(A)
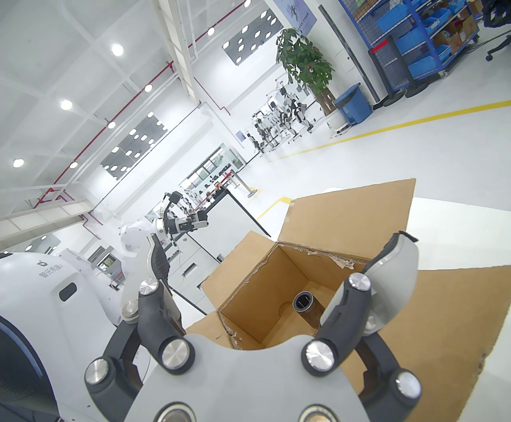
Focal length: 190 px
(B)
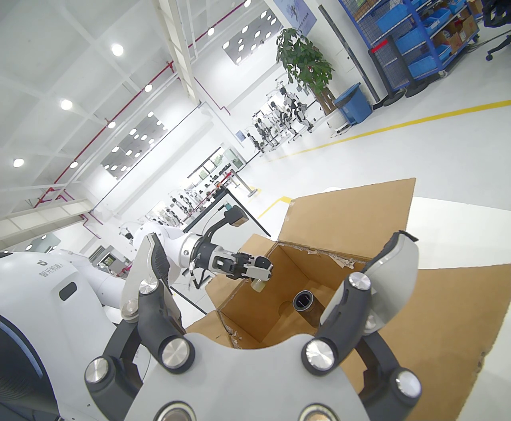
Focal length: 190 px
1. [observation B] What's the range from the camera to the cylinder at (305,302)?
0.44m
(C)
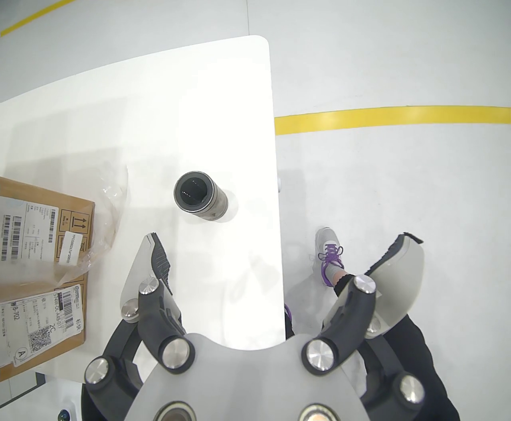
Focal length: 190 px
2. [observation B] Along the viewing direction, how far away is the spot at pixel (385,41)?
2.32m
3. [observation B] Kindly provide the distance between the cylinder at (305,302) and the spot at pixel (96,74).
5.63m
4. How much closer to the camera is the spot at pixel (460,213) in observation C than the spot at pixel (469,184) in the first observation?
0.28m
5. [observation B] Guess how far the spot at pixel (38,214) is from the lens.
4.53m
